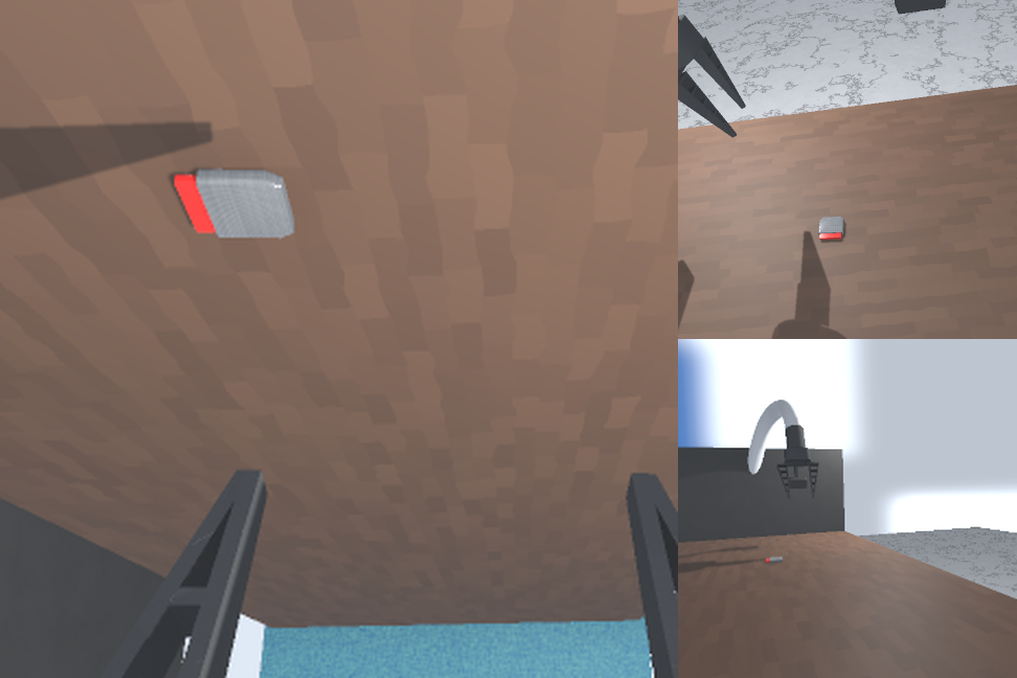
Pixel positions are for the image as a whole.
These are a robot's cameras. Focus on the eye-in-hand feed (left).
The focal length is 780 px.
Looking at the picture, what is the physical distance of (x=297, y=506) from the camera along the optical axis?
0.74 metres

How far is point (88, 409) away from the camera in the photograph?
1.799 ft

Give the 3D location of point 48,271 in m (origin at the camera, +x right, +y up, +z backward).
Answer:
(-0.134, 0.032, -0.395)

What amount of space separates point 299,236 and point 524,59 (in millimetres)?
136

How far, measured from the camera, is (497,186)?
1.015ft

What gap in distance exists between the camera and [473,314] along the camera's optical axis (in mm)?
403

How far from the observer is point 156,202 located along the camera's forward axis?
33.9 cm

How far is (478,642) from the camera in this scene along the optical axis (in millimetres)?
1391

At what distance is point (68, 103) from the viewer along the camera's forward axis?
29.3 cm

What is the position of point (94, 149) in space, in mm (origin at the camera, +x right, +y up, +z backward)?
(-90, 71, -313)

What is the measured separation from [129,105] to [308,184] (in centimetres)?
7.0

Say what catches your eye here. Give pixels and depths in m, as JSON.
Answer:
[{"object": "plug", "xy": [236, 204], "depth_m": 0.323}]

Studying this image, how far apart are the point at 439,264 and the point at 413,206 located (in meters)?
0.05

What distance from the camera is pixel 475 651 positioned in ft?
4.54
